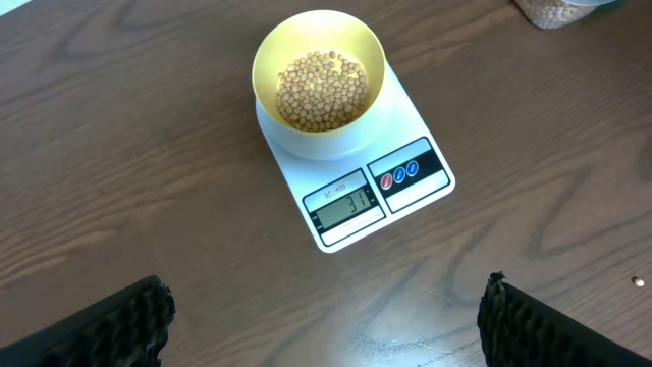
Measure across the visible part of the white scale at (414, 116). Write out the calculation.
True span ≈ 15.1 cm
Opposite edges: (291, 191), (425, 124)
Apparent span = √((425 − 291)² + (191 − 124)²) = 150 px
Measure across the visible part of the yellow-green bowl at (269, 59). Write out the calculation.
True span ≈ 14.0 cm
Opposite edges: (253, 85), (393, 85)
Apparent span = 393 − 253 = 140 px
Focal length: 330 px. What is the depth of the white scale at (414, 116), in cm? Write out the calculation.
Depth = focal length × true span ÷ apparent span = 330 × 15.1 ÷ 150 = 33.2 cm
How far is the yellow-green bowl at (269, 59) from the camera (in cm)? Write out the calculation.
Depth = focal length × true span ÷ apparent span = 330 × 14.0 ÷ 140 = 33.0 cm
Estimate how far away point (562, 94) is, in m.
0.351
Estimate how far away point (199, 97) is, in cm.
38.7
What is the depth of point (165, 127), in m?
0.383
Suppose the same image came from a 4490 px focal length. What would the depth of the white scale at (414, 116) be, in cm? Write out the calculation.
Depth = focal length × true span ÷ apparent span = 4490 × 15.1 ÷ 150 = 452.0 cm
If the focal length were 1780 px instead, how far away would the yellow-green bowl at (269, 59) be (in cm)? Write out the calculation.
Depth = focal length × true span ÷ apparent span = 1780 × 14.0 ÷ 140 = 178.0 cm
